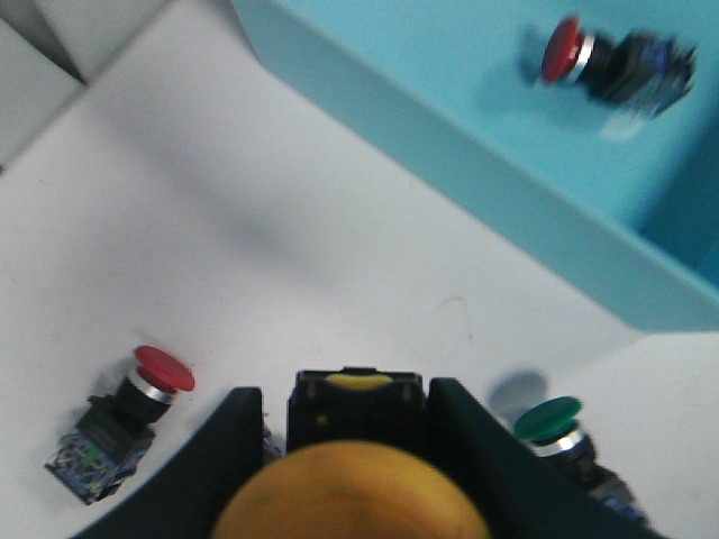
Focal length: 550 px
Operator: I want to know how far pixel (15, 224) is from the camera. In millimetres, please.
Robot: 329 millimetres
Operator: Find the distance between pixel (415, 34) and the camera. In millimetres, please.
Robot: 360 millimetres
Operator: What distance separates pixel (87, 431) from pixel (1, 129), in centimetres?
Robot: 17.9 centimetres
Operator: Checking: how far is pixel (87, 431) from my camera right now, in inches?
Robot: 10.9 inches
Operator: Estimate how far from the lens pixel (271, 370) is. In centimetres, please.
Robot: 31.5 centimetres
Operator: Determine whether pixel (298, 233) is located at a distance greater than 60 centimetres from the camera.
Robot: no
